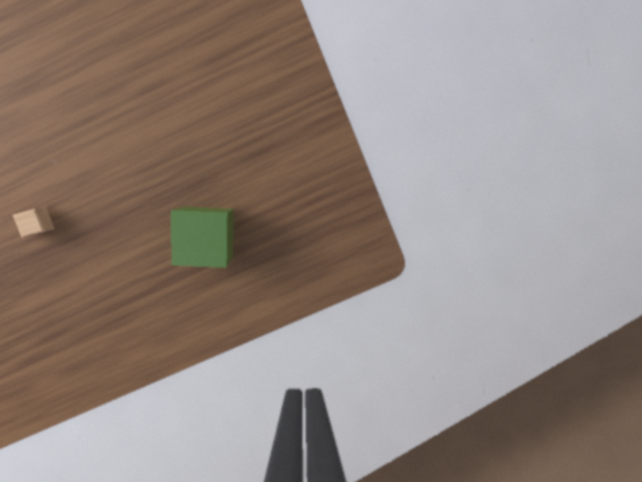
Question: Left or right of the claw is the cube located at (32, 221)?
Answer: Left.

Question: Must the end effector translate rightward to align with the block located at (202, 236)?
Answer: No.

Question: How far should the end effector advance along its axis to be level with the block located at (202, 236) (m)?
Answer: About 0.253 metres.

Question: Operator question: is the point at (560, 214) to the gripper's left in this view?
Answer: No.

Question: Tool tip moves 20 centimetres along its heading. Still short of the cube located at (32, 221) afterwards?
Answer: Yes.

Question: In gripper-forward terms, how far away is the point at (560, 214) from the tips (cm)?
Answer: About 30.4 centimetres.

